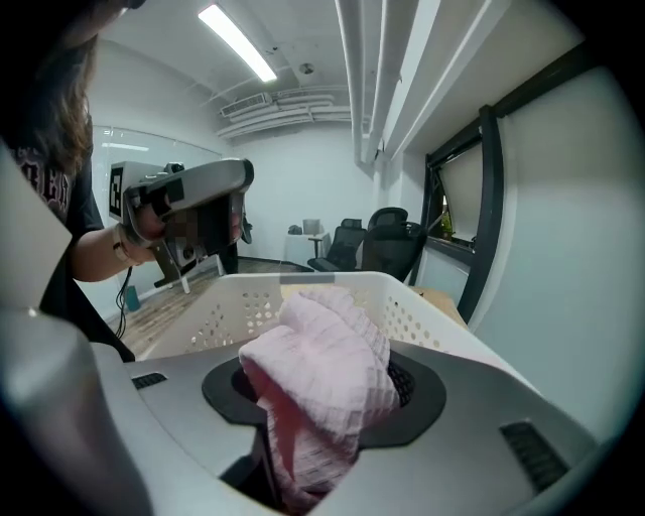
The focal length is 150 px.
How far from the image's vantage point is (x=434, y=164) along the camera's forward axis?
1142mm

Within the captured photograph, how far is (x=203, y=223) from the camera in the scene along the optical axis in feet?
0.487

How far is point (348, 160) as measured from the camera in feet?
7.777

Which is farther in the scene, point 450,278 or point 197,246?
point 450,278

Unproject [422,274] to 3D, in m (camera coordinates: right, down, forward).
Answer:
(1.093, 0.170, 1.501)

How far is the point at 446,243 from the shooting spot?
1.012 metres

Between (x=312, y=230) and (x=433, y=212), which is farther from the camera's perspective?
(x=312, y=230)

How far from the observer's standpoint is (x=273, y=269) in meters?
2.905

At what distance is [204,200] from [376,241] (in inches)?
27.28

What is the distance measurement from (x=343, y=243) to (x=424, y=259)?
3.822 ft

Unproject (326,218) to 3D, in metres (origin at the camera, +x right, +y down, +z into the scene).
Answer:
(0.041, -0.756, 2.729)

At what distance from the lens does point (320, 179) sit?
8.355ft

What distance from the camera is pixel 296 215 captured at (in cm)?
280.0

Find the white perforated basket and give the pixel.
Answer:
(428, 326)

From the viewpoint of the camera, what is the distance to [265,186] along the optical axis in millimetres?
2726

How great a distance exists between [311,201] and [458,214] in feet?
7.366

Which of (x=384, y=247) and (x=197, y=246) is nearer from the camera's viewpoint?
(x=197, y=246)

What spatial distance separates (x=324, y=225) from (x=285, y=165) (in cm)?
136.4
